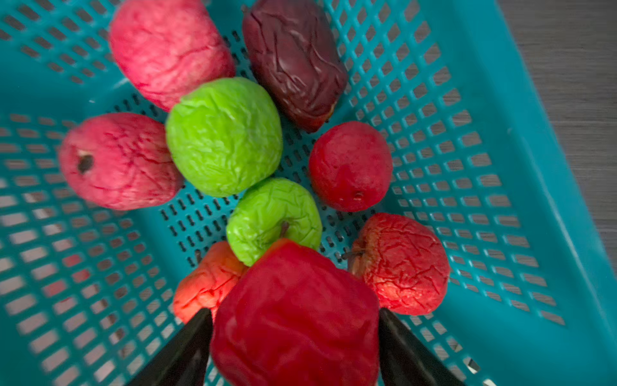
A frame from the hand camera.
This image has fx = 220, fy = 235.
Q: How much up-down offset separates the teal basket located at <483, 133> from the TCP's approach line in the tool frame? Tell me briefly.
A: The teal basket located at <483, 133> is 6.8 centimetres up.
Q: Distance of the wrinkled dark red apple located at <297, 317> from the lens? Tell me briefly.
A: Roughly 7.1 centimetres from the viewpoint.
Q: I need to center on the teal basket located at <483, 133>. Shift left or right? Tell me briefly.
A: Confirmed: right.
